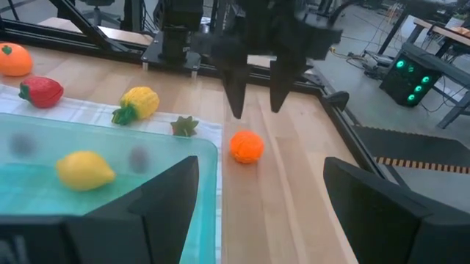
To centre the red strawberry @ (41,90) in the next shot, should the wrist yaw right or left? left
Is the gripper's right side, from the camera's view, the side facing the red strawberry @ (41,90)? no
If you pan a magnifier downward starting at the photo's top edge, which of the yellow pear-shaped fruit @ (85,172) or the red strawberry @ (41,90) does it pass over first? the red strawberry
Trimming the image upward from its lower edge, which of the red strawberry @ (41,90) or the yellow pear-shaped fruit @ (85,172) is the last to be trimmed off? the red strawberry
